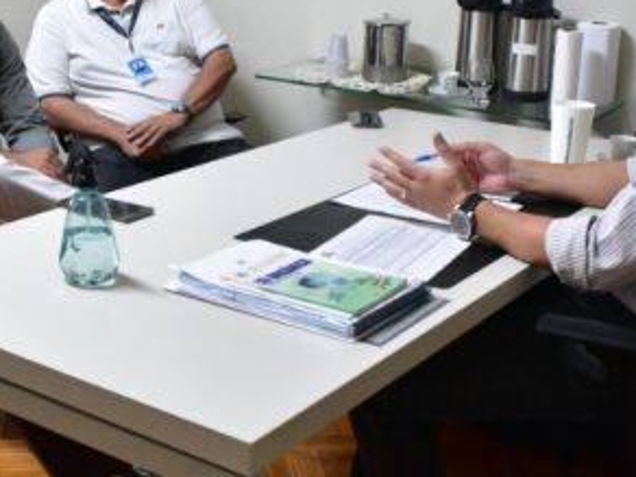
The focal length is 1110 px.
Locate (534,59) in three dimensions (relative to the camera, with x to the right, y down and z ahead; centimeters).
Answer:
(52, -44, 284)

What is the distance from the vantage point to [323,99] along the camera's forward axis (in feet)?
11.1

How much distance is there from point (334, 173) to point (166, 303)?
31.3 inches

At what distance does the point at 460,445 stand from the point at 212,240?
124cm

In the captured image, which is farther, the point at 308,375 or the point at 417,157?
the point at 417,157

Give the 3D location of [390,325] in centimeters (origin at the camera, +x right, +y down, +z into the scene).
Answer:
(9, 11, 151)

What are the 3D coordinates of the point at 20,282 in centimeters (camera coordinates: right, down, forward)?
(-44, 7, 162)

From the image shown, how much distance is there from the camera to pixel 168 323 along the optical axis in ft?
4.89

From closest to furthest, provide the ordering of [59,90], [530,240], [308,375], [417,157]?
[308,375]
[530,240]
[417,157]
[59,90]

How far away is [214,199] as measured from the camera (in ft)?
6.77

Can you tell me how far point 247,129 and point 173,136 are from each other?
1.72 ft

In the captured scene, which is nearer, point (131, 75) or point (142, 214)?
point (142, 214)

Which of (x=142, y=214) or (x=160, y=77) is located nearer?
(x=142, y=214)

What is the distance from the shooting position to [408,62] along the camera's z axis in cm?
319

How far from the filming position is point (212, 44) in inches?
126

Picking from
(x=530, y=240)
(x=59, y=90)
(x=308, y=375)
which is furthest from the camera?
(x=59, y=90)

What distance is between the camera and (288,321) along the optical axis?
1510 mm

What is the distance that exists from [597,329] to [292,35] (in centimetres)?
194

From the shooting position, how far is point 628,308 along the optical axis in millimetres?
1848

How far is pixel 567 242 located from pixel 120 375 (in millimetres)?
753

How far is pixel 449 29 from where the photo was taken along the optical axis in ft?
10.2

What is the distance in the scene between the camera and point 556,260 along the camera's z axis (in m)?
1.76

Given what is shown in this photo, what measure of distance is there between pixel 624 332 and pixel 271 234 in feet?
1.86
